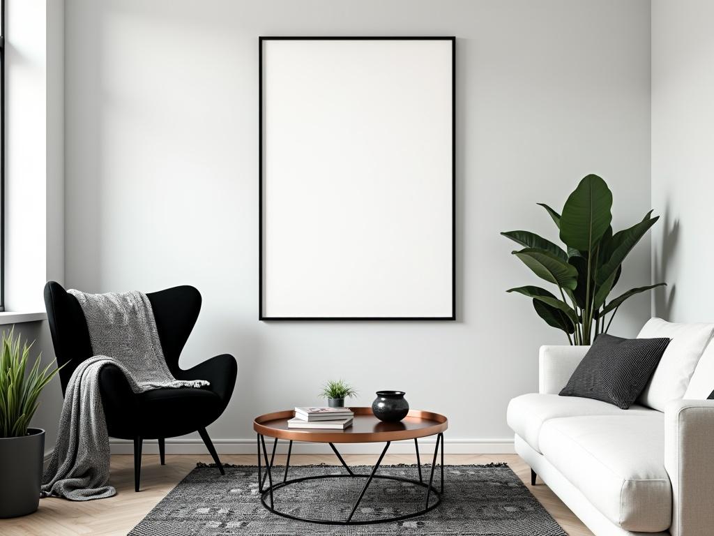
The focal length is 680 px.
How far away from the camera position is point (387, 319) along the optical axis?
4172 millimetres

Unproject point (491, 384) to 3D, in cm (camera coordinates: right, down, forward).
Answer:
(84, 72, 419)

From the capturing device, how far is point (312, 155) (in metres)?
4.20

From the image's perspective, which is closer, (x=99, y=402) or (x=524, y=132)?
(x=99, y=402)

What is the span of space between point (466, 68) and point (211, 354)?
7.82ft

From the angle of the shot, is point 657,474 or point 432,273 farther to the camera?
point 432,273

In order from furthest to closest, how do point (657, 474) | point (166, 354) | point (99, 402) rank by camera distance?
point (166, 354) → point (99, 402) → point (657, 474)

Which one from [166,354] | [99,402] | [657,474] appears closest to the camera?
[657,474]

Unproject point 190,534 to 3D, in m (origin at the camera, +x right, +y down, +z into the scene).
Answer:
(-0.65, 1.03, 2.62)

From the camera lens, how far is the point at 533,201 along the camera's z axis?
13.8ft

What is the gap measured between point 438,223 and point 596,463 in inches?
87.7

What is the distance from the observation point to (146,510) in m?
2.98

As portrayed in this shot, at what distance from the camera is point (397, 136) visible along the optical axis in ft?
13.8

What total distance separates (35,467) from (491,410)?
8.39 feet

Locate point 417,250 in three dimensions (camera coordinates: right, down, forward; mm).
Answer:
(373, -106, 4188)

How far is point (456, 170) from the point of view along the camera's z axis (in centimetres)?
422

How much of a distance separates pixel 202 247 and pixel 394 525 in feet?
7.22

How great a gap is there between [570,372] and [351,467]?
130cm

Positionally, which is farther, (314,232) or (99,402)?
(314,232)

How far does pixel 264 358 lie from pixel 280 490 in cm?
111

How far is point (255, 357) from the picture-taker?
165 inches

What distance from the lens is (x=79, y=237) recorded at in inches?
166

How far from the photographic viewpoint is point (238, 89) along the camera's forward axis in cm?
422
